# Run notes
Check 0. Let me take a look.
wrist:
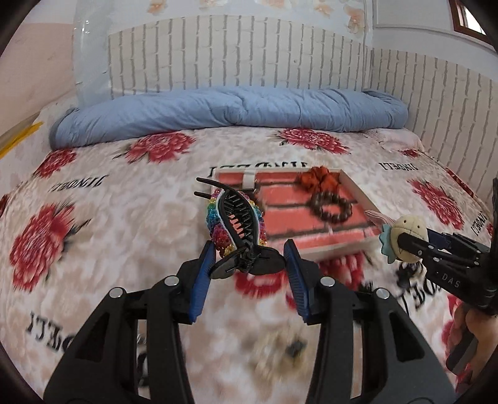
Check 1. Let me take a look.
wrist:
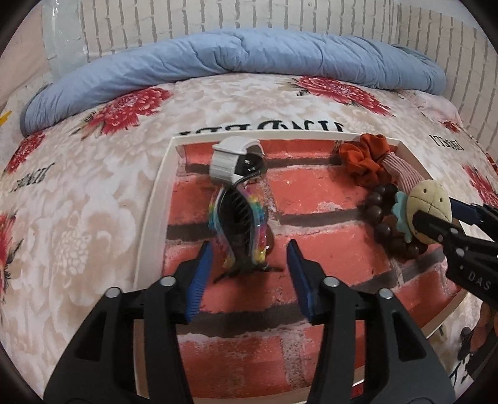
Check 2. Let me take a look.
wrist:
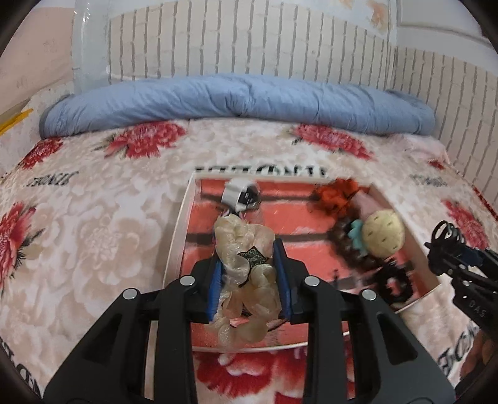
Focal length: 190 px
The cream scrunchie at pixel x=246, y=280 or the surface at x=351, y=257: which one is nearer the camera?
The cream scrunchie at pixel x=246, y=280
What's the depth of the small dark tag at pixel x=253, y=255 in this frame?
4.2 in
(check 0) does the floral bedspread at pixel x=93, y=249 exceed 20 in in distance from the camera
No
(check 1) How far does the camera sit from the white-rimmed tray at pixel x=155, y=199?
5.7 in
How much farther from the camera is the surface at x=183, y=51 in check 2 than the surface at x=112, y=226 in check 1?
23.5 in
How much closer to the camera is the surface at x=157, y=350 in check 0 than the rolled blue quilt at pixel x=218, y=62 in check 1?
16.4 in
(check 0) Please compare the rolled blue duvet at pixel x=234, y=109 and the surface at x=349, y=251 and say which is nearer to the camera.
The surface at x=349, y=251
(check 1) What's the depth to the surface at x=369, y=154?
7.7 in
